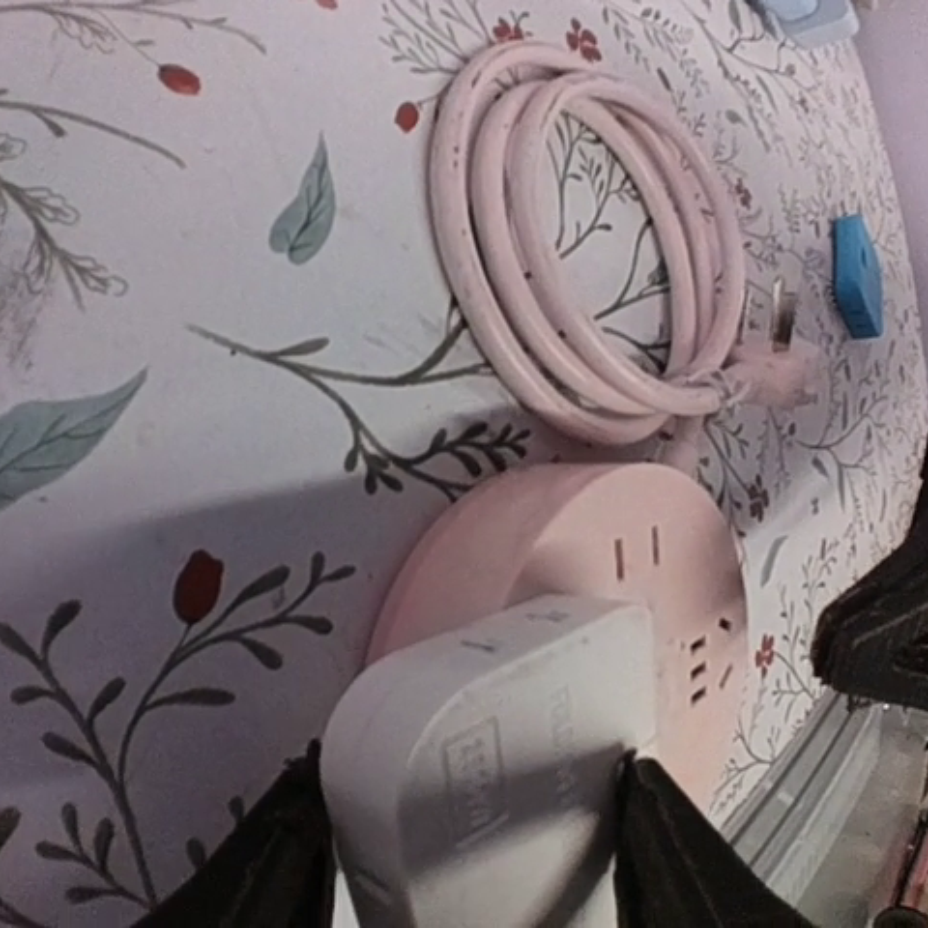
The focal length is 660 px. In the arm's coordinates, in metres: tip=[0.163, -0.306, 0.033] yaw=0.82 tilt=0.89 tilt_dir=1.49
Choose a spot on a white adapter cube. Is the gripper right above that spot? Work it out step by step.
White adapter cube: at (474, 745)
Going straight down, the gripper lands at: (473, 789)
Gap right in the picture ≈ -0.016 m
Gap up in the picture ≈ 0.017 m
Picture right, in the arm's axes = (cos(yaw), sin(yaw)) = (cos(0.82), sin(0.82)) = (0.682, 0.731)
Picture up, in the arm's axes = (-sin(yaw), cos(yaw)) = (-0.731, 0.682)
Move = gap right · picture right + gap up · picture up = -0.016 · (0.682, 0.731) + 0.017 · (-0.731, 0.682) = (-0.023, 0.000) m
Goal = tip + move = (0.163, -0.306) + (-0.023, 0.000) = (0.140, -0.306) m
Length of the move = √((-0.023)² + 0.000²) = 0.023 m
Lined up (within 0.02 m)? 0.023 ≥ 0.02, so no
